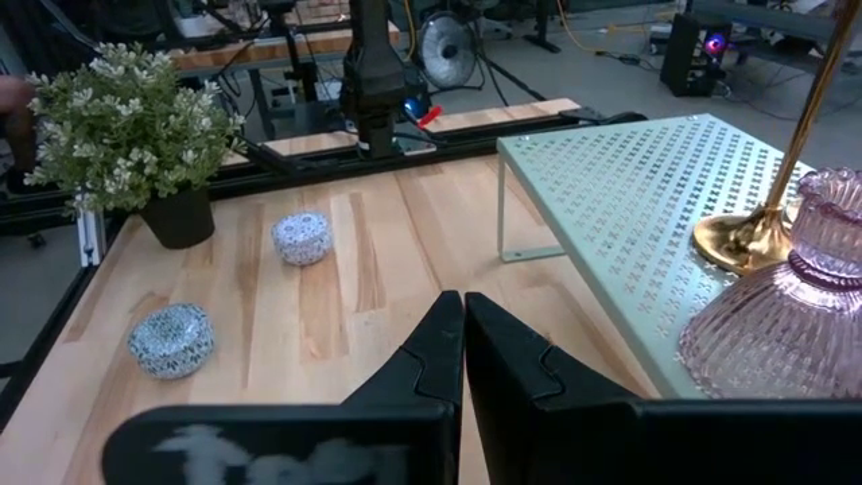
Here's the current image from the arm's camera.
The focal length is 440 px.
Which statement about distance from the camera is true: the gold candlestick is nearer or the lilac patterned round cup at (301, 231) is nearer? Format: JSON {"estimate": "the gold candlestick is nearer"}
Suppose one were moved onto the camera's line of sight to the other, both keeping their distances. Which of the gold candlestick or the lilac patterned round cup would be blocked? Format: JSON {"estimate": "the lilac patterned round cup"}
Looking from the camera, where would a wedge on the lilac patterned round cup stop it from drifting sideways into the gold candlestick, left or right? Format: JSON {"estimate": "right"}
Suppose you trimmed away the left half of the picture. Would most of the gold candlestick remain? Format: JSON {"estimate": "yes"}
